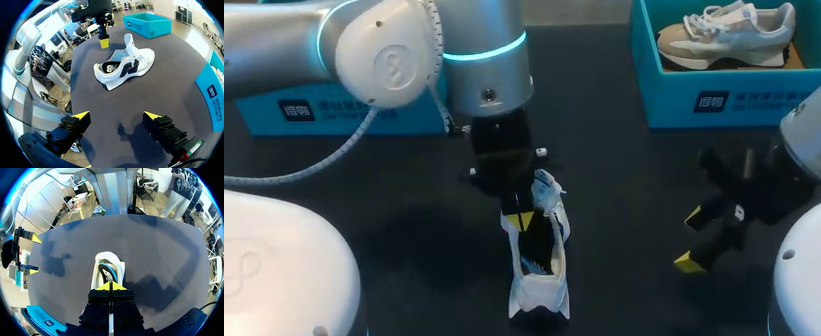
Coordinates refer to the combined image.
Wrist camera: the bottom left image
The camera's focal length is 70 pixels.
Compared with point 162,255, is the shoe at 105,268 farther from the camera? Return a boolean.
False

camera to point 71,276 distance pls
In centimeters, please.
28.4 cm.

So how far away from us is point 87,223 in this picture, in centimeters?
36.3 cm.

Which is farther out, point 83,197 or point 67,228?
Point 83,197.

